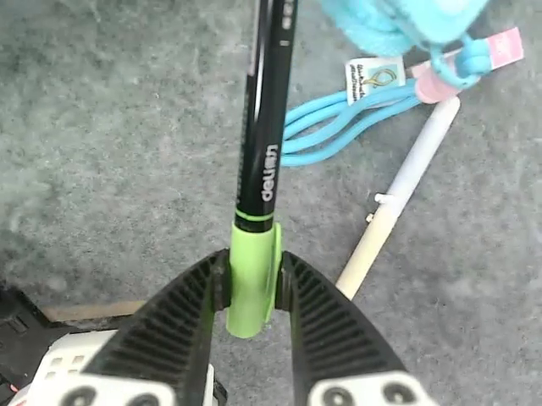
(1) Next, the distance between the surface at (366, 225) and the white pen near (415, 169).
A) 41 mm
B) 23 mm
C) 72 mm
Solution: A)
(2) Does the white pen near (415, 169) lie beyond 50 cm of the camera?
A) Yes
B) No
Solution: B)
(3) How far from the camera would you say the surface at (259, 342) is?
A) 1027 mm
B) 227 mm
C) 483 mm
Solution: B)
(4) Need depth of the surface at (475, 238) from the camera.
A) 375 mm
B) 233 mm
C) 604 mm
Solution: B)
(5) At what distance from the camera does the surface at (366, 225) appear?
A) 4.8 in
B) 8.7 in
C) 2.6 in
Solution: B)
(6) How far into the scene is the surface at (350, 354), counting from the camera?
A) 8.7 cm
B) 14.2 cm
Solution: A)
